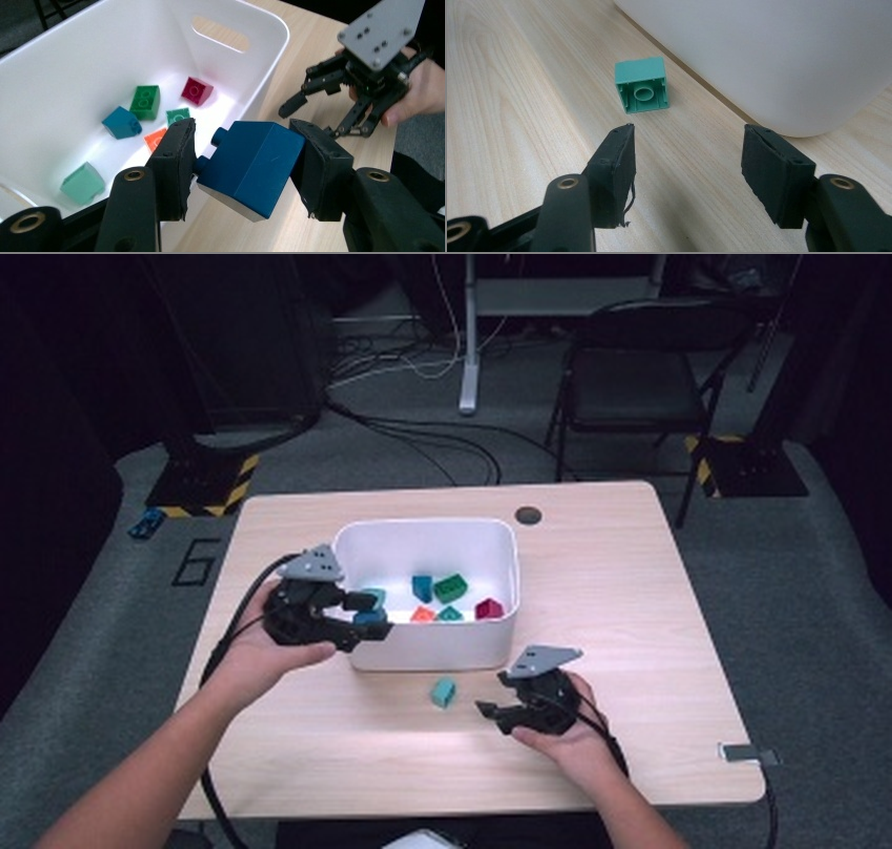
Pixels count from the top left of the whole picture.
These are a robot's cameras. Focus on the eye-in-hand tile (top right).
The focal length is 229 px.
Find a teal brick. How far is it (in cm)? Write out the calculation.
Pixel: (641, 84)
Edges: (638, 59), (645, 110)
Size in pixels = √((645 − 638)² + (110 − 59)²) = 51 px
Physical size ≈ 3.6 cm
Distance from the camera = focal length × physical size / size in pixels = 229 × 3.6 / 51 = 16.2 cm
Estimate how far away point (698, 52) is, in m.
0.149
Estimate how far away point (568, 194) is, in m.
0.061
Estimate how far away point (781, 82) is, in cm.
10.9
